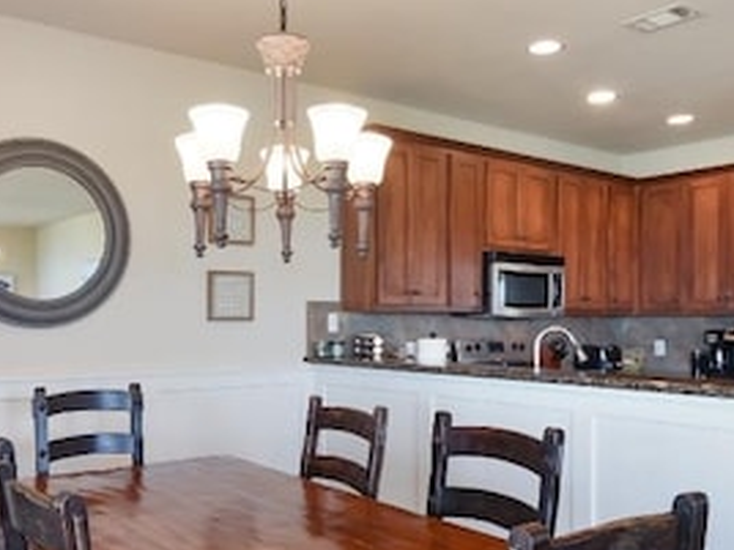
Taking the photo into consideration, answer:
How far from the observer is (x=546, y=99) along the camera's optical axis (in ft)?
16.8

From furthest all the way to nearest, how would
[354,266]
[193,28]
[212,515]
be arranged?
1. [354,266]
2. [193,28]
3. [212,515]

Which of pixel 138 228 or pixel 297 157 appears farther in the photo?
pixel 138 228

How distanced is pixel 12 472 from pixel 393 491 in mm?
2680

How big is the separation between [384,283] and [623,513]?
81.9 inches

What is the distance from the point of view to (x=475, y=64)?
4389 millimetres

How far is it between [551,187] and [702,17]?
2173mm

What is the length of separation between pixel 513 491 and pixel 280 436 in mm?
1435

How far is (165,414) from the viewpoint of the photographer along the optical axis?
13.2 feet

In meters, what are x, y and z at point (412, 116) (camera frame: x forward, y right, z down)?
(5.30, 0.28, -1.00)

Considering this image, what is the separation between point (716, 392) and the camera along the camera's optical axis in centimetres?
282

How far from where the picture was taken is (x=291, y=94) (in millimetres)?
4583

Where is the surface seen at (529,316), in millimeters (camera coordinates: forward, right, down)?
(5788, 1127, 297)

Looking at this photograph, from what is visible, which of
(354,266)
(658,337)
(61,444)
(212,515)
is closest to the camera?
(212,515)

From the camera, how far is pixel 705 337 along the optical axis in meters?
6.19

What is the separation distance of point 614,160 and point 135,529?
568cm

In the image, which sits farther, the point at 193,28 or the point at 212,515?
the point at 193,28

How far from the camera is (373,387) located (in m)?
4.19

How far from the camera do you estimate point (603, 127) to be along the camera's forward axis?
5.87 metres

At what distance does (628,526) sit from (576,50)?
133 inches

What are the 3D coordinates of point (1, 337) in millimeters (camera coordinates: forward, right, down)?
(3580, -1635, 285)

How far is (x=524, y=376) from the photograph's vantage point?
3.42m

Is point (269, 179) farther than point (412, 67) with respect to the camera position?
No
